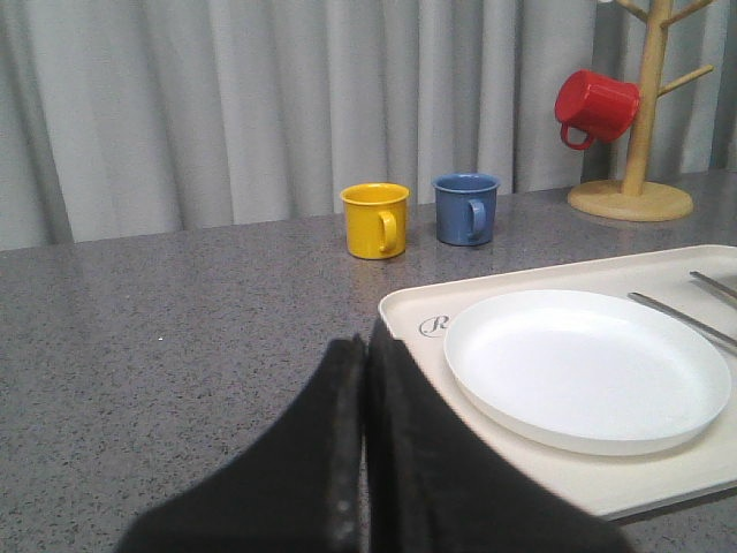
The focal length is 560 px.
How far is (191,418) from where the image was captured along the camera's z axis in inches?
15.18

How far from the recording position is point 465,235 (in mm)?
655

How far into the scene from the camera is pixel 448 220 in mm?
661

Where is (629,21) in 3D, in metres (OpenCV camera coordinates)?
(0.365, -0.322, 0.800)

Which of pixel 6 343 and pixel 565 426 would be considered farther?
pixel 6 343

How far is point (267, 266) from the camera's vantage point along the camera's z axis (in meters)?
0.630

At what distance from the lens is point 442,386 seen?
0.405 meters

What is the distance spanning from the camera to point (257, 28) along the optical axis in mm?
694

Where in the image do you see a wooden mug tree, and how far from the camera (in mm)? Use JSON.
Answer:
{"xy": [631, 198], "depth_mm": 758}

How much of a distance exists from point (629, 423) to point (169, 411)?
0.303 meters

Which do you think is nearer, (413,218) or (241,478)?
(241,478)

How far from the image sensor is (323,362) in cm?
10.9

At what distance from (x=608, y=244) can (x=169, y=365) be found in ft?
1.584

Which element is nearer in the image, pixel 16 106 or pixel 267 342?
pixel 267 342

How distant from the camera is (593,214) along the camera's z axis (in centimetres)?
74.5

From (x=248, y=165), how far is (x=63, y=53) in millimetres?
240

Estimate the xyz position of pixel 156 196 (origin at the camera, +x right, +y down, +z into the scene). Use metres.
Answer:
(-0.276, -0.070, 0.734)

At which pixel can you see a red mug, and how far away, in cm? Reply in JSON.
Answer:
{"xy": [595, 106], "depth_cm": 68.1}

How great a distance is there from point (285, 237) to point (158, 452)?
1.270 ft
